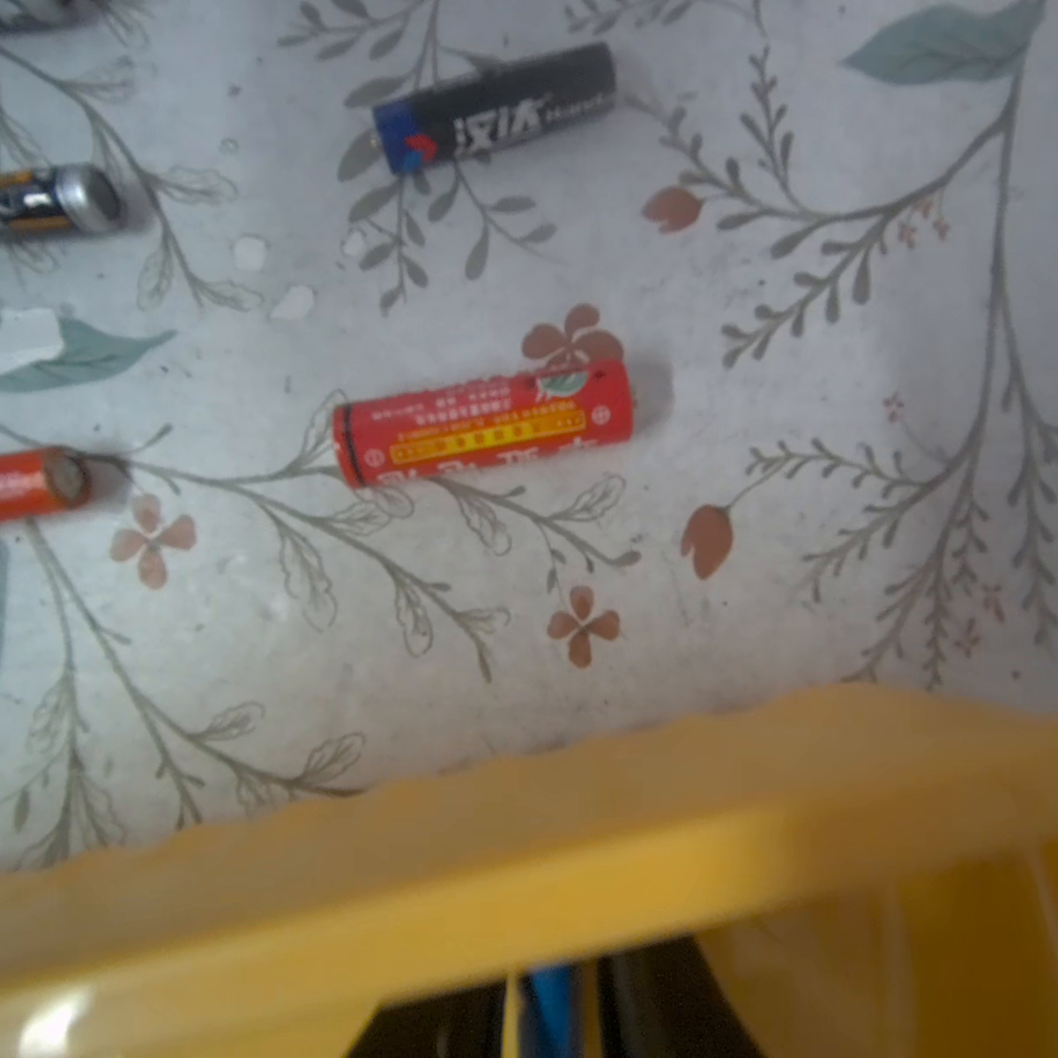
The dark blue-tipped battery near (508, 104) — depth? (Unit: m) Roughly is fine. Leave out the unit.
0.10
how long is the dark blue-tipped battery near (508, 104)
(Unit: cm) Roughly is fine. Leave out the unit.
4
